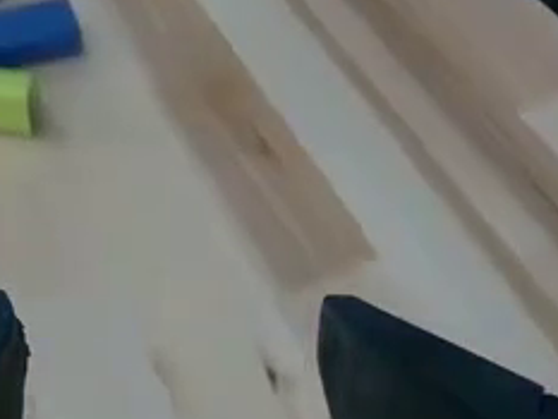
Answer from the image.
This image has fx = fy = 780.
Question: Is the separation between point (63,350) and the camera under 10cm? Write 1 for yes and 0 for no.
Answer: 0

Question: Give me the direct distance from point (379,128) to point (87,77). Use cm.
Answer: ~12.0cm

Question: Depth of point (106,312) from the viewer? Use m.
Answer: Roughly 0.256m.

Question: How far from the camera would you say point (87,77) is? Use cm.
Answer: The depth is 31.7cm.

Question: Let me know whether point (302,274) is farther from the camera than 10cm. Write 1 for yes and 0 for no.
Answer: 1

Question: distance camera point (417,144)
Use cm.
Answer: Around 32.0cm.

